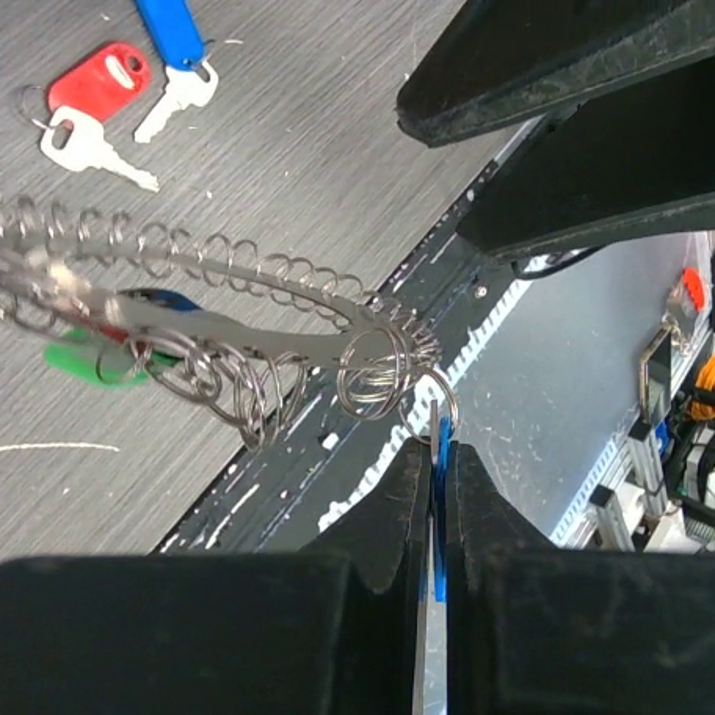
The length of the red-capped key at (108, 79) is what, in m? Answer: Maybe 0.039 m.
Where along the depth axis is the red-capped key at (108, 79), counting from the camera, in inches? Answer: The red-capped key at (108, 79) sits about 10.6 in away.
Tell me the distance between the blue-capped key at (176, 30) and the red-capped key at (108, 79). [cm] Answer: I get 4.0 cm.
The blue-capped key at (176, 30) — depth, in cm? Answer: 28.3 cm, roughly.
